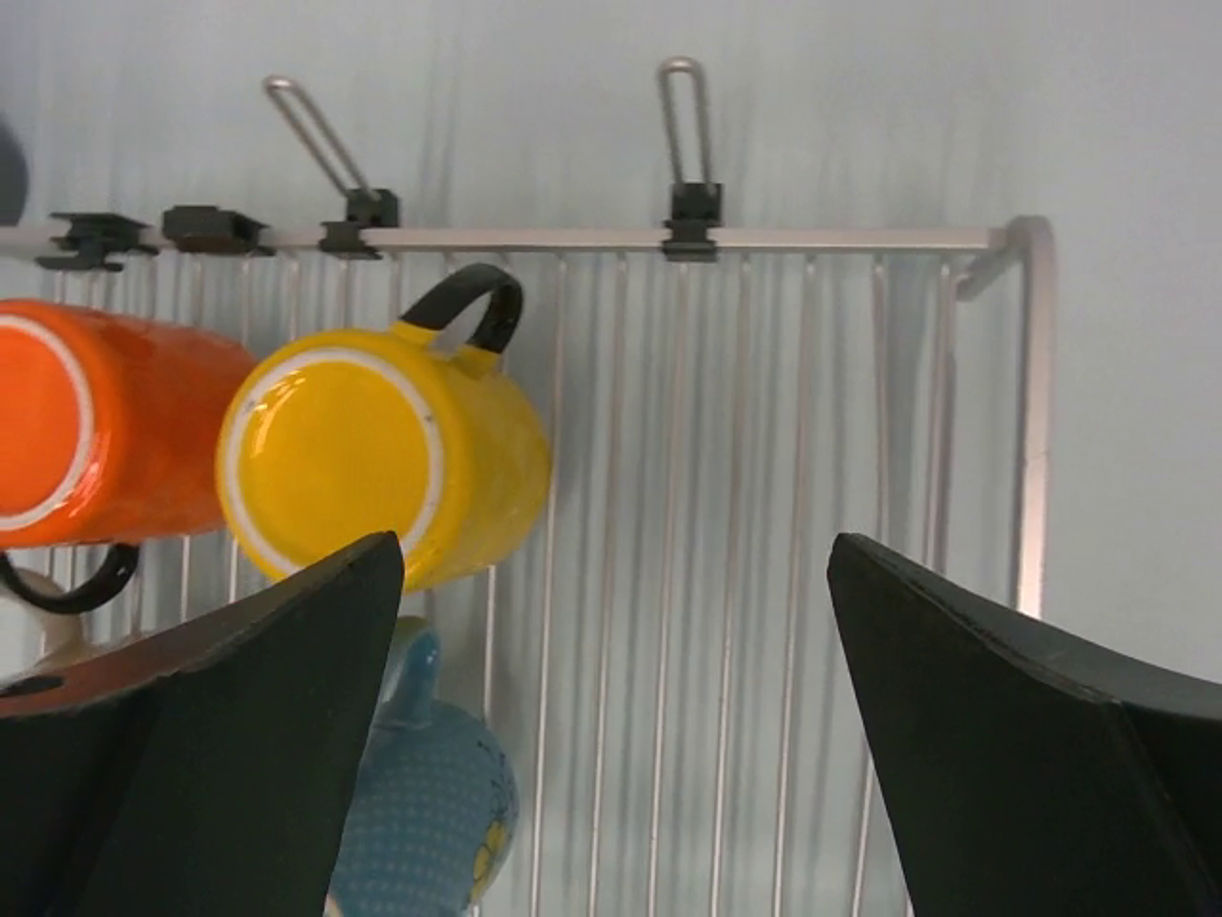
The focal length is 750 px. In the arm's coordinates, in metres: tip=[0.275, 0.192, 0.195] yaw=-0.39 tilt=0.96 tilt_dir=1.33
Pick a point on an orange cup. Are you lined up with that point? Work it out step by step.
Orange cup: pixel (96, 449)
Where the gripper would land if lowered straight down: (707, 524)
Error right in the image ≈ -0.178 m
Error up in the image ≈ 0.027 m
Image right, in the arm's axes = (cos(yaw), sin(yaw)) = (cos(-0.39), sin(-0.39)) = (0.925, -0.380)
Image up, in the arm's axes = (-sin(yaw), cos(yaw)) = (0.380, 0.925)
Move = error right × image right + error up × image up = -0.178 × (0.925, -0.380) + 0.027 × (0.380, 0.925) = (-0.154, 0.093) m
New position = tip + move = (0.275, 0.192) + (-0.154, 0.093) = (0.121, 0.285) m
Distance to move = √((-0.154)² + 0.093²) = 0.180 m
Lined up (within 0.02 m)? 0.180 ≥ 0.02, so no
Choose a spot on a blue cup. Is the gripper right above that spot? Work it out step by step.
Blue cup: pixel (430, 814)
Where the gripper would land if lowered straight down: (707, 524)
Error right in the image ≈ -0.081 m
Error up in the image ≈ -0.092 m
Image right, in the arm's axes = (cos(yaw), sin(yaw)) = (cos(-0.39), sin(-0.39)) = (0.925, -0.380)
Image up, in the arm's axes = (-sin(yaw), cos(yaw)) = (0.380, 0.925)
Move = error right × image right + error up × image up = -0.081 × (0.925, -0.380) + (-0.092) × (0.380, 0.925) = (-0.110, -0.054) m
New position = tip + move = (0.275, 0.192) + (-0.110, -0.054) = (0.165, 0.138) m
Distance to move = √((-0.110)² + (-0.054)²) = 0.123 m
Lined up (within 0.02 m)? 0.123 ≥ 0.02, so no
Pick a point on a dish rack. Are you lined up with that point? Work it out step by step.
Dish rack: pixel (764, 631)
Where the gripper would land if lowered straight down: (707, 524)
Error right in the image ≈ 0.024 m
Error up in the image ≈ -0.044 m
Image right, in the arm's axes = (cos(yaw), sin(yaw)) = (cos(-0.39), sin(-0.39)) = (0.925, -0.380)
Image up, in the arm's axes = (-sin(yaw), cos(yaw)) = (0.380, 0.925)
Move = error right × image right + error up × image up = 0.024 × (0.925, -0.380) + (-0.044) × (0.380, 0.925) = (0.005, -0.050) m
New position = tip + move = (0.275, 0.192) + (0.005, -0.050) = (0.280, 0.142) m
Distance to move = √(0.005² + (-0.050)²) = 0.050 m
Lined up (within 0.02 m)? 0.050 ≥ 0.02, so no
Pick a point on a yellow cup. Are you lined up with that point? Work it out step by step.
Yellow cup: pixel (382, 469)
Where the gripper would land if lowered straight down: (707, 524)
Error right in the image ≈ -0.079 m
Error up in the image ≈ 0.019 m
Image right, in the arm's axes = (cos(yaw), sin(yaw)) = (cos(-0.39), sin(-0.39)) = (0.925, -0.380)
Image up, in the arm's axes = (-sin(yaw), cos(yaw)) = (0.380, 0.925)
Move = error right × image right + error up × image up = -0.079 × (0.925, -0.380) + 0.019 × (0.380, 0.925) = (-0.066, 0.048) m
New position = tip + move = (0.275, 0.192) + (-0.066, 0.048) = (0.209, 0.240) m
Distance to move = √((-0.066)² + 0.048²) = 0.082 m
Lined up (within 0.02 m)? 0.082 ≥ 0.02, so no
